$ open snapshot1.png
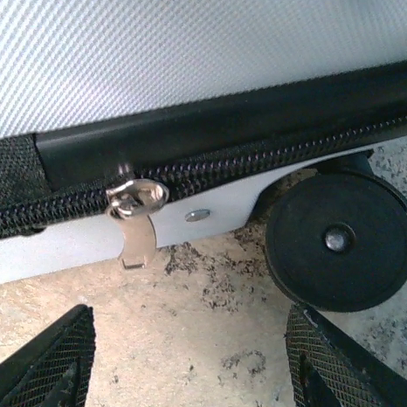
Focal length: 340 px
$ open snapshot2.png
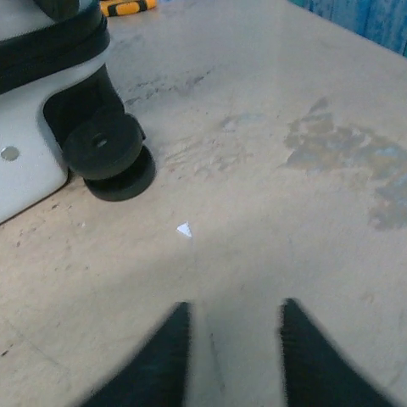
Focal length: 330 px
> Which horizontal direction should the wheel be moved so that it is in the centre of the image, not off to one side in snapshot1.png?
left
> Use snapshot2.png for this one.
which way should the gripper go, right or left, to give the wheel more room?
right
